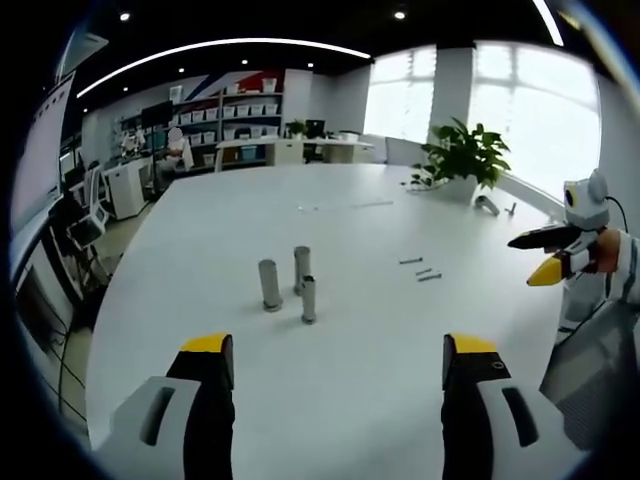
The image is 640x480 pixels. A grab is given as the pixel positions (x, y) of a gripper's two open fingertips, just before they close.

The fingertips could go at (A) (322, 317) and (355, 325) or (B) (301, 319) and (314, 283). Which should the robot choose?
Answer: B

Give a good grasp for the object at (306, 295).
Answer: [[300, 317], [317, 284]]

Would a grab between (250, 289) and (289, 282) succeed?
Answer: Yes

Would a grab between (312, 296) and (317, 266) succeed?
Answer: No

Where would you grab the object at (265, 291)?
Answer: [[252, 286], [286, 282]]

